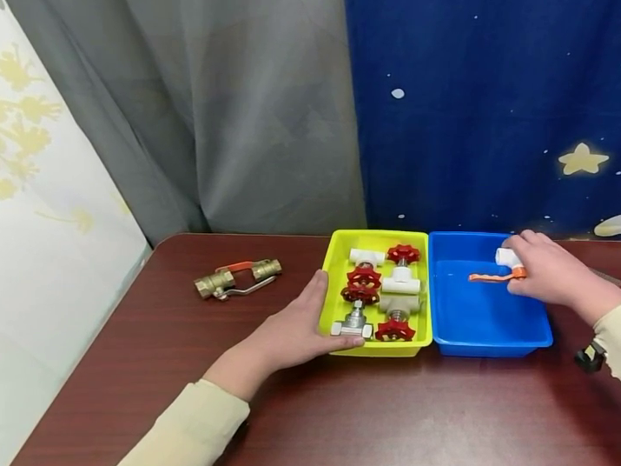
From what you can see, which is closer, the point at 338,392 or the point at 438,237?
the point at 338,392

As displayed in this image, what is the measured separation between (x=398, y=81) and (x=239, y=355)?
454 millimetres

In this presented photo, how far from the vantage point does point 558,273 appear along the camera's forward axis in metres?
0.476

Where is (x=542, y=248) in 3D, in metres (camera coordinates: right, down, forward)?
(0.317, 0.026, 0.516)

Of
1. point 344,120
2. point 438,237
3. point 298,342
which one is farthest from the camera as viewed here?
point 438,237

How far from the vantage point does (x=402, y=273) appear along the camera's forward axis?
701mm

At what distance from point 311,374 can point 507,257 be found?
349 millimetres

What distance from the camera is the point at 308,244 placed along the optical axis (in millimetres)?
824

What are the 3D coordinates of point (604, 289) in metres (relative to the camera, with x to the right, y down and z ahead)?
(0.358, 0.080, 0.440)

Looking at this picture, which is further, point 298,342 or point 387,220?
point 387,220

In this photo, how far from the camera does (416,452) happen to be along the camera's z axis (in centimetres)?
51.3

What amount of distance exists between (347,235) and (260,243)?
7.46 inches

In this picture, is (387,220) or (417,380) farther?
(387,220)

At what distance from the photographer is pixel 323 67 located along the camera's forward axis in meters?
0.589

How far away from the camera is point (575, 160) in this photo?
0.607 metres

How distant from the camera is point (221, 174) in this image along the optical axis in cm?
81.5

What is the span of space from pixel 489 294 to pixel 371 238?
235 mm

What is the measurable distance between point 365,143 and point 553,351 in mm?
473

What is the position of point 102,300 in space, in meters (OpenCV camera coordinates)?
(-0.312, 0.115, 0.750)

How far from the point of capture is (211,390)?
0.500m

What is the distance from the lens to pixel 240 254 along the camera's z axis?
82.7 cm

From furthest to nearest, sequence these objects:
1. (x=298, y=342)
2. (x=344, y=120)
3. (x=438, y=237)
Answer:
1. (x=438, y=237)
2. (x=344, y=120)
3. (x=298, y=342)

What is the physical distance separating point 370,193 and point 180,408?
445 millimetres
